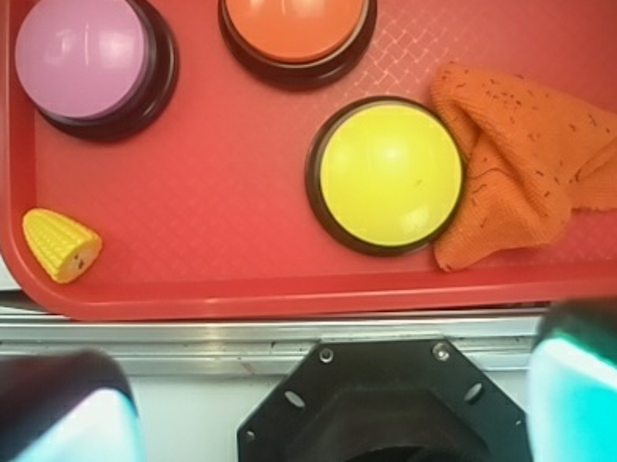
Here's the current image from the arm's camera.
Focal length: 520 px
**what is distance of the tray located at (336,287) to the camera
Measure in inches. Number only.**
11.2

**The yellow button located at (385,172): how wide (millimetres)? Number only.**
82

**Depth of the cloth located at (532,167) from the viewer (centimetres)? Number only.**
27.3

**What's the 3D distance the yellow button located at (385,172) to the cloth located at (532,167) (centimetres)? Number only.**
7.9

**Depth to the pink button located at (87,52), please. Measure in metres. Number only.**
0.261

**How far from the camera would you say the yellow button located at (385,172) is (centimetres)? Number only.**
26.5

